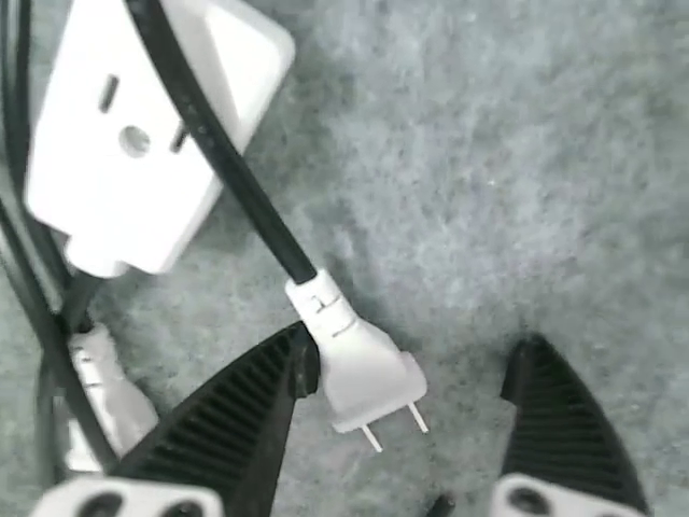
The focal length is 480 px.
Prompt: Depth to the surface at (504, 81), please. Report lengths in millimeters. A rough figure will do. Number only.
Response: 95

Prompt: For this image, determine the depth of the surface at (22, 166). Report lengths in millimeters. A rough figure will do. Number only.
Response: 104

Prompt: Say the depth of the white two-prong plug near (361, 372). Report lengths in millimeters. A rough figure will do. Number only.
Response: 118

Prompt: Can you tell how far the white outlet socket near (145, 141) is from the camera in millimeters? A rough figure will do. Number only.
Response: 91

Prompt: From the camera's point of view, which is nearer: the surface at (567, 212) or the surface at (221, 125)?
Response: surface at (221, 125)

